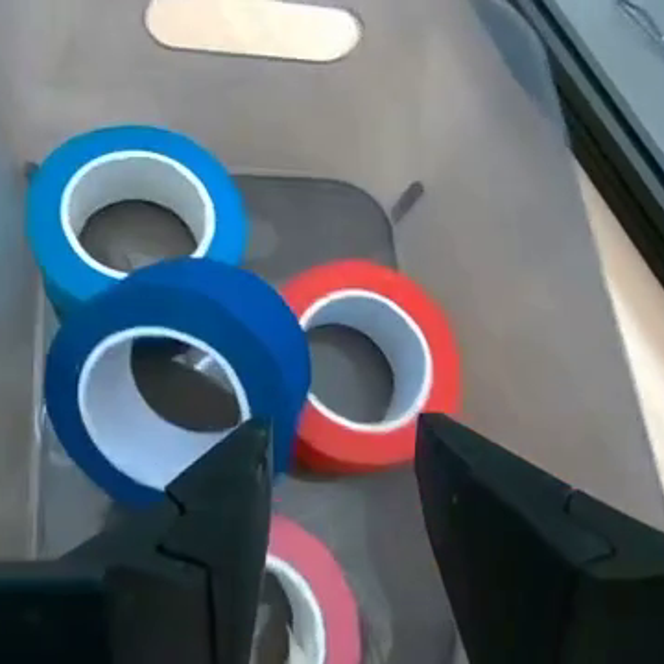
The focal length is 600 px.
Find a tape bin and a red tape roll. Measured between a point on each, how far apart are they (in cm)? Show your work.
Tape bin: at (390, 146), depth ~ 23.5 cm
Red tape roll: at (301, 563), depth ~ 15.0 cm
Gap in the image plane ~ 13.7 cm
Depth gap = 23.5 - 15.0 = 8.5 cm
Distance = sqrt(gap in the image plane**2 + depth gap**2) = sqrt(13.7**2 + 8.5**2) = 16.1 cm
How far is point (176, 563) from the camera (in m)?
0.057
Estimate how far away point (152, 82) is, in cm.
22.2
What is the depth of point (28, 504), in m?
0.165
